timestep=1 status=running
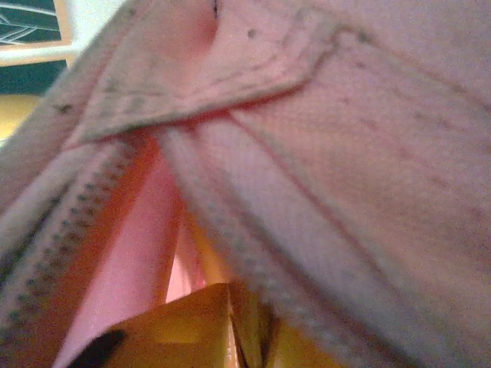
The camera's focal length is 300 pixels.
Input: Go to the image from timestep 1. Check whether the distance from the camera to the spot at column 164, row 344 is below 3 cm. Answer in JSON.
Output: {"value": false}
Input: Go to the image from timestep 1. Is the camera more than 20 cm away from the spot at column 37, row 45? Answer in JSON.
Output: {"value": true}
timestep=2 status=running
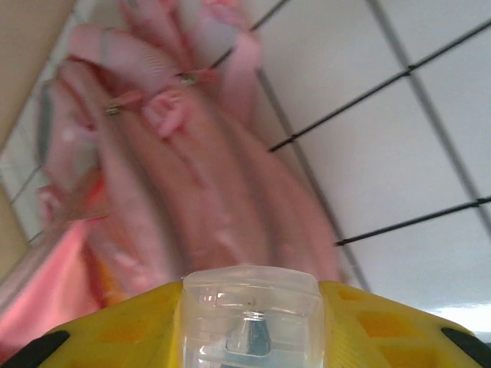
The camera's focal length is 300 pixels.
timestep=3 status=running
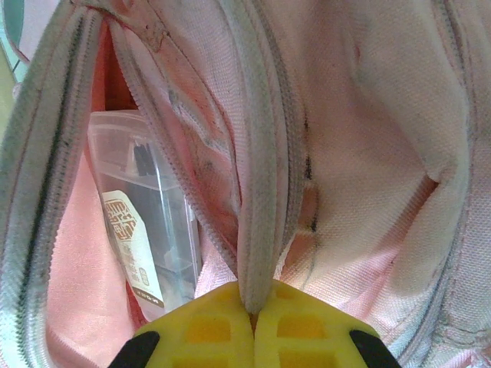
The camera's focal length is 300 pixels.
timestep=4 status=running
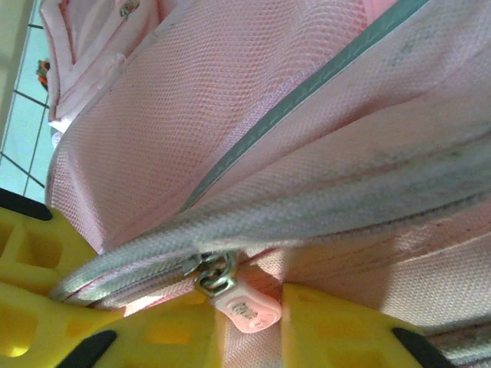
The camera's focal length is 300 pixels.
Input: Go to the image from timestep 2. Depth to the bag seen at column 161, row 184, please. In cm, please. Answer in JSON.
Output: {"value_cm": 21.3}
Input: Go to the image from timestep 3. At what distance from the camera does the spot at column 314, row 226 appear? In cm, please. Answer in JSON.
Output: {"value_cm": 10.9}
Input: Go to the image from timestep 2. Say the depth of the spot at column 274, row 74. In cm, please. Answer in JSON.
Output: {"value_cm": 26.2}
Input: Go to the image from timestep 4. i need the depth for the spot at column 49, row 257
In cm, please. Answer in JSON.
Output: {"value_cm": 8.9}
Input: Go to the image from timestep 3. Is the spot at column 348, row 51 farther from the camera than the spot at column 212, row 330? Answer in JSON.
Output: {"value": true}
